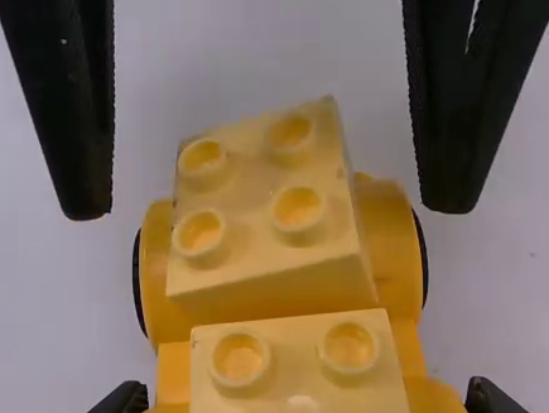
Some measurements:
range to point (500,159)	0.153m
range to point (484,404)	0.075m
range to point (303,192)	0.082m
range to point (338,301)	0.080m
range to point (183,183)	0.090m
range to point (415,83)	0.097m
